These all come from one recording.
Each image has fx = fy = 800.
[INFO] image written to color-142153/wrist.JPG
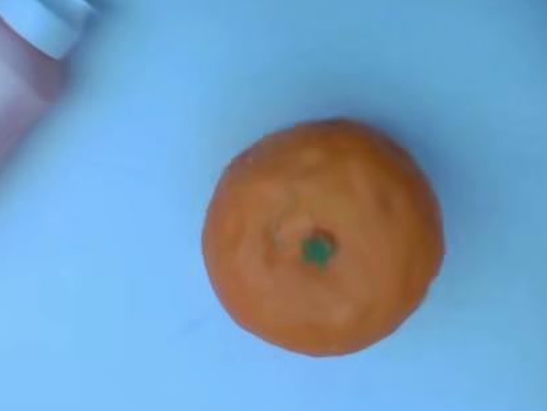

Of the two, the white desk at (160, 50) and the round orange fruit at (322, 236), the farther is the white desk.
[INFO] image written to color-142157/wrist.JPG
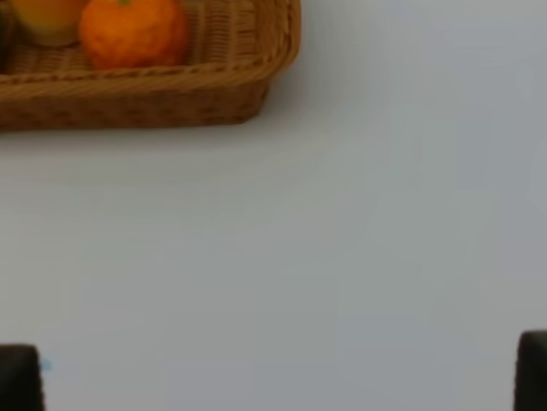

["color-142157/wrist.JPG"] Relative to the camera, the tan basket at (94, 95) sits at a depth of 49 cm.
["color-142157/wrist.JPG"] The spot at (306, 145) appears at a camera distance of 53 cm.
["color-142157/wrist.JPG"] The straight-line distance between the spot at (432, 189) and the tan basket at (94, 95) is 22 cm.
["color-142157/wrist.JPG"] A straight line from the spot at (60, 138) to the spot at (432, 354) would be 29 cm long.
